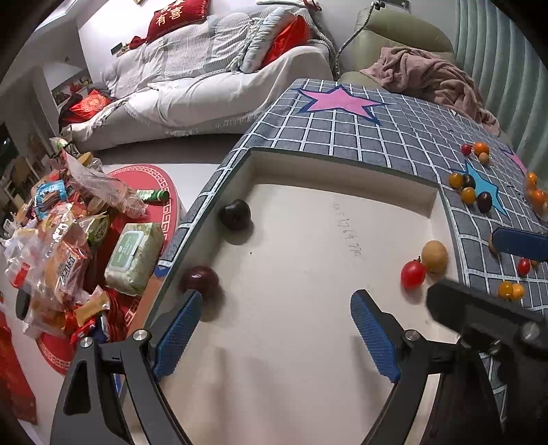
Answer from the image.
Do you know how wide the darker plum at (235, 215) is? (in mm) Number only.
26
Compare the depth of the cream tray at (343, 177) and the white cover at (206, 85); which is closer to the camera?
cream tray
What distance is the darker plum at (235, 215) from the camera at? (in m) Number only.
0.176
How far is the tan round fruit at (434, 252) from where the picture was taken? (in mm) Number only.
136
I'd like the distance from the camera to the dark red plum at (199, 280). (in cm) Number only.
13.9
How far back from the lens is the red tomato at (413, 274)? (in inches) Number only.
5.2
